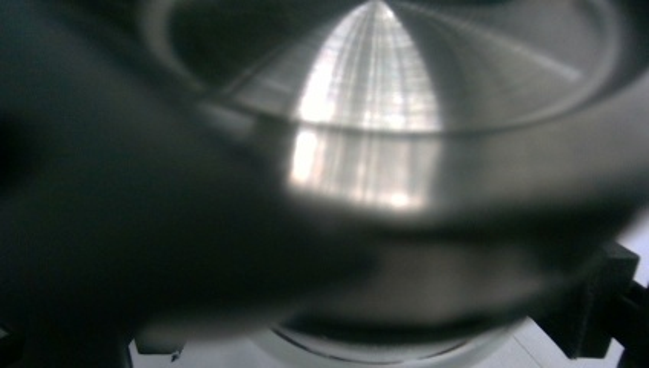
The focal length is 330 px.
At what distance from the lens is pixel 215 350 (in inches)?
7.00

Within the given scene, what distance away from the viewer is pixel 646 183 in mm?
250

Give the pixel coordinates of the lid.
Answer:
(383, 154)

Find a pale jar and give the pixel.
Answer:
[383,347]

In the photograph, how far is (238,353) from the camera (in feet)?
0.579
